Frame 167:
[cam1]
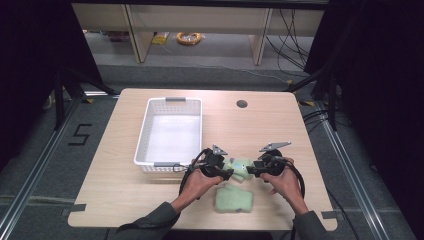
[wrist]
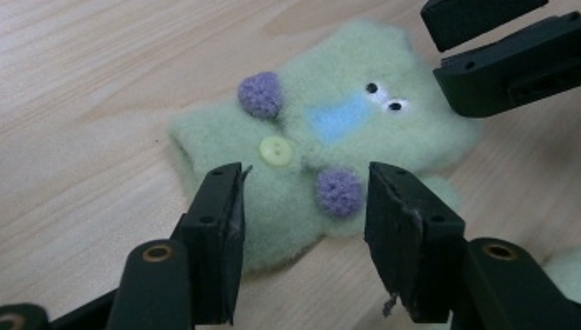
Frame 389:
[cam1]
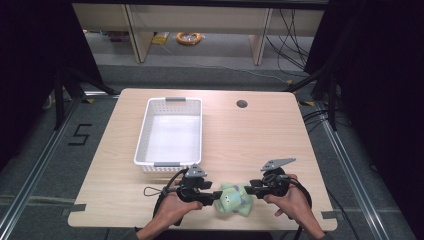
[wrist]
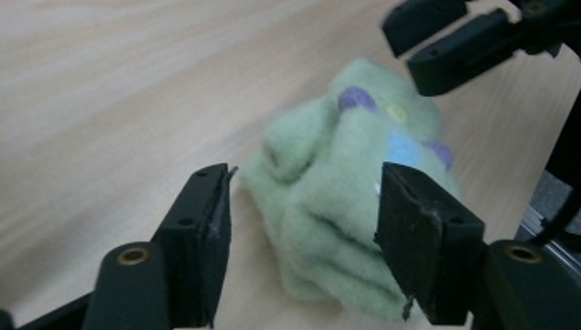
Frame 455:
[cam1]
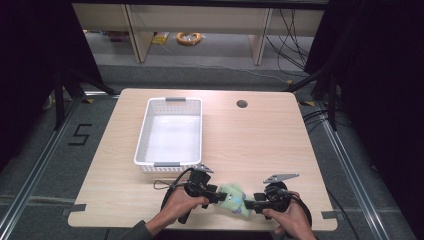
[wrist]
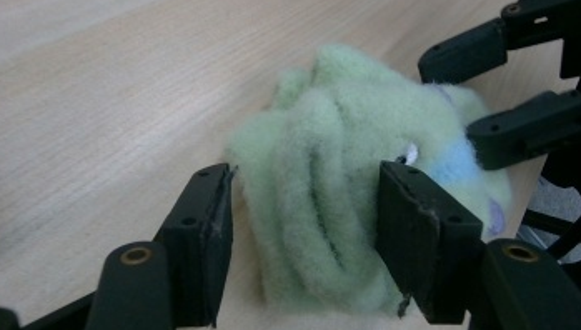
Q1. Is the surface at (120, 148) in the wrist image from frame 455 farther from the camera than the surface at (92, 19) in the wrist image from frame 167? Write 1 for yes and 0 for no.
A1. 0

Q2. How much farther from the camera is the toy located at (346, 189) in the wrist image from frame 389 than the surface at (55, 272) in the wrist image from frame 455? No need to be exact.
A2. 1 inch

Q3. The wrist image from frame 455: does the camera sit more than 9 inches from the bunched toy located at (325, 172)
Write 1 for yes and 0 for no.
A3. 0

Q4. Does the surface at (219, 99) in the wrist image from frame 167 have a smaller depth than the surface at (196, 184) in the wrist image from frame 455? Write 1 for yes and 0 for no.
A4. 0

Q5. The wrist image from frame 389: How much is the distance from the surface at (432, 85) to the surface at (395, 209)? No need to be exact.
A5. 3 inches

